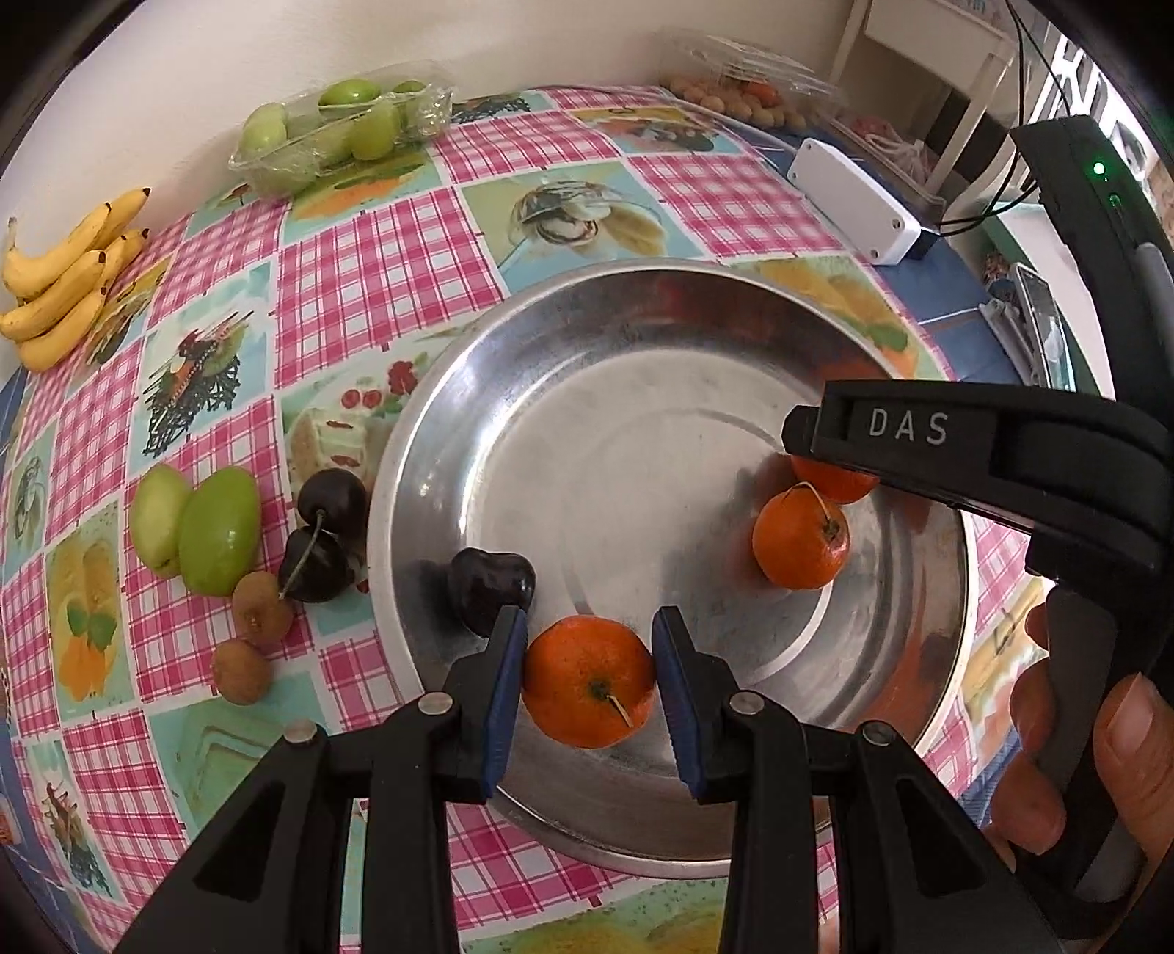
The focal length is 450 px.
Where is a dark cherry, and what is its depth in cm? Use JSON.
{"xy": [483, 581], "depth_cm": 13.6}
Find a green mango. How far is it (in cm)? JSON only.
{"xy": [221, 514], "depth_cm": 13.1}
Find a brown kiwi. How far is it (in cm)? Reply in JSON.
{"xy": [263, 617], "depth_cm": 12.8}
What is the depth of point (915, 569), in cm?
16.1
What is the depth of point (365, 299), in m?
0.200
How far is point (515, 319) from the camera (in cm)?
16.1
